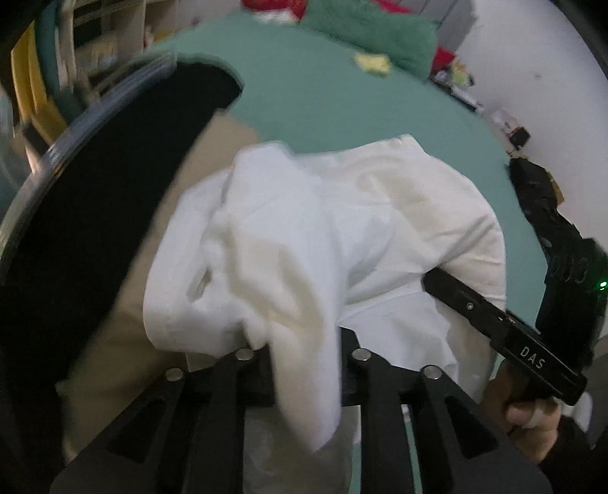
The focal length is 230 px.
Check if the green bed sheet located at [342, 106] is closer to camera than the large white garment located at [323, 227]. no
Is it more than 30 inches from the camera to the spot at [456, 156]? no
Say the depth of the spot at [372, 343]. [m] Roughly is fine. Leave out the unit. 0.12
